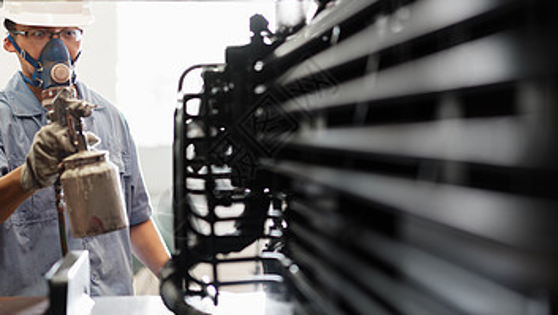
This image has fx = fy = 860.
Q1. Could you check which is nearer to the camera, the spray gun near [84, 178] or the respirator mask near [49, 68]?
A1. That would be the spray gun.

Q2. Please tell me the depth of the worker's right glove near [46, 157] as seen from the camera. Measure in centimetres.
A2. It's about 175.8 centimetres away.

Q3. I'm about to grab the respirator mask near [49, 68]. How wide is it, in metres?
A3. 0.142 metres, roughly.

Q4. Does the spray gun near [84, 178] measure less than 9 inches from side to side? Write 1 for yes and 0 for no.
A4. 1

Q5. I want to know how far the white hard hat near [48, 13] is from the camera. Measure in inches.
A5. 83.1 inches from the camera.

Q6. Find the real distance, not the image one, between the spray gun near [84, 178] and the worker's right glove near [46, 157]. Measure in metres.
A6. That's roughly 0.329 metres.

